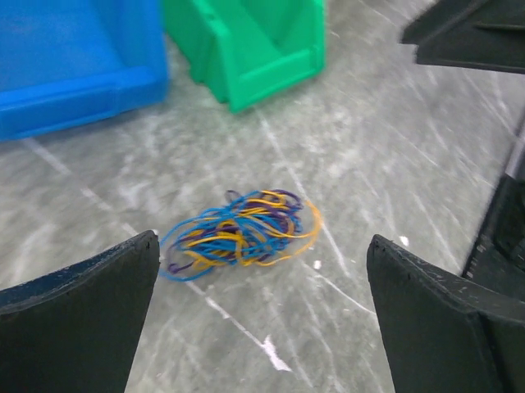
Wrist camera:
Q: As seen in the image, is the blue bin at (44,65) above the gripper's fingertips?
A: Yes.
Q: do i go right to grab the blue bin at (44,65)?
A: No.
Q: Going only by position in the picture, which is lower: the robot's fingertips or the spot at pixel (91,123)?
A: The robot's fingertips.
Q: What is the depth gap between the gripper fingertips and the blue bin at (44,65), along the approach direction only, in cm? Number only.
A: 18.1
